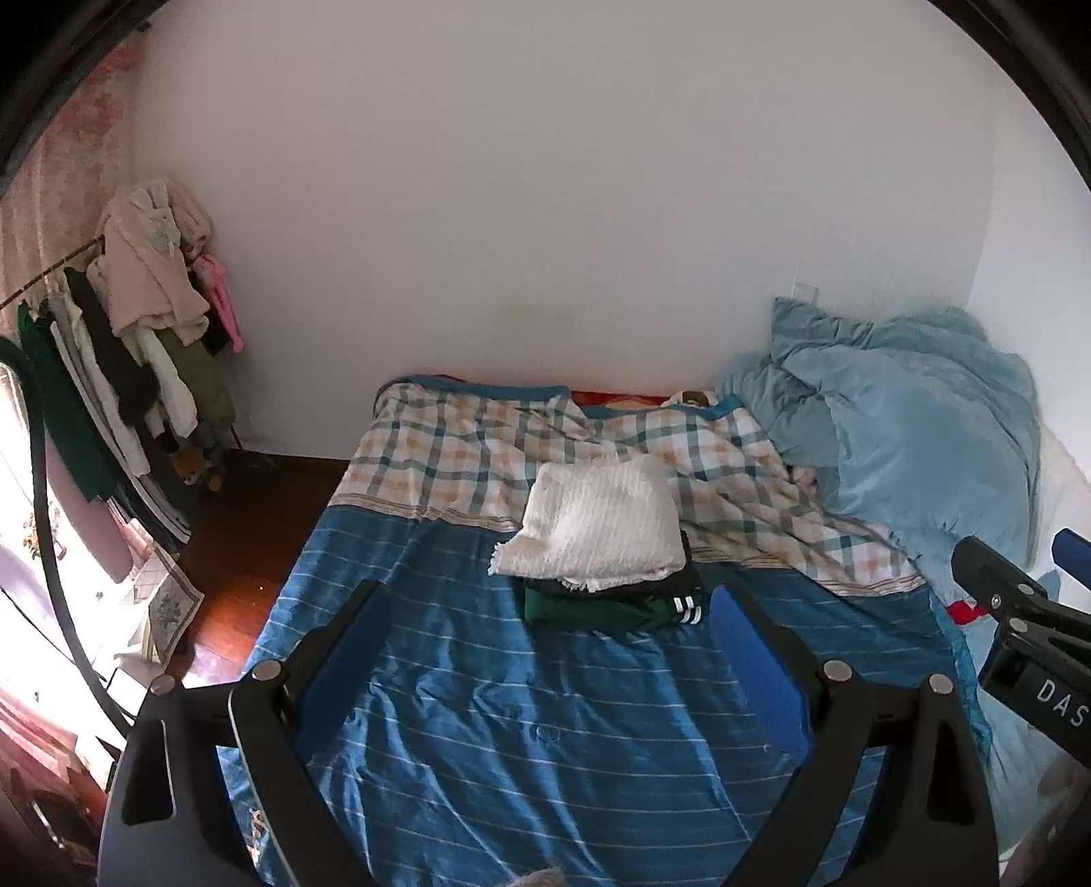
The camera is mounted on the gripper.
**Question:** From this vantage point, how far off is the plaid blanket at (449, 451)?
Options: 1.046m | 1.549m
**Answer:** 1.046m

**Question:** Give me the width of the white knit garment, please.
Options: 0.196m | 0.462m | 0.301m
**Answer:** 0.301m

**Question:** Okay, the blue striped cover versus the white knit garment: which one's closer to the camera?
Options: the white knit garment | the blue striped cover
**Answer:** the blue striped cover

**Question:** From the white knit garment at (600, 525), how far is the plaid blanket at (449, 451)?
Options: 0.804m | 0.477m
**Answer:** 0.477m

